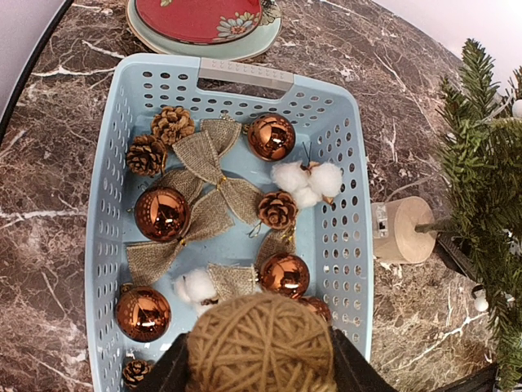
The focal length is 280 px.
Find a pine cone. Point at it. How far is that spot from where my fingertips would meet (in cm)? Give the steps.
Where the fingertips would meet: pixel (260, 345), depth ≈ 9.2 cm
Pine cone: pixel (278, 210), depth ≈ 25.0 cm
Forward = object depth - fingertip depth = 25.0 - 9.2 = 15.8 cm
Right of the fingertips ≈ 1.9 cm
Down from the fingertips ≈ -4.2 cm
Distance = √(forward² + right² + down²) = √(15.8² + 1.9² + (-4.2)²) = 16.5 cm
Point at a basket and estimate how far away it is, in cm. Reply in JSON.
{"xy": [334, 234], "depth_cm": 25.5}
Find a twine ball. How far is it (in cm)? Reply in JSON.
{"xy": [258, 342], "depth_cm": 7.0}
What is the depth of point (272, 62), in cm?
32.1
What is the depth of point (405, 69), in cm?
40.7
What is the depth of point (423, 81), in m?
0.419
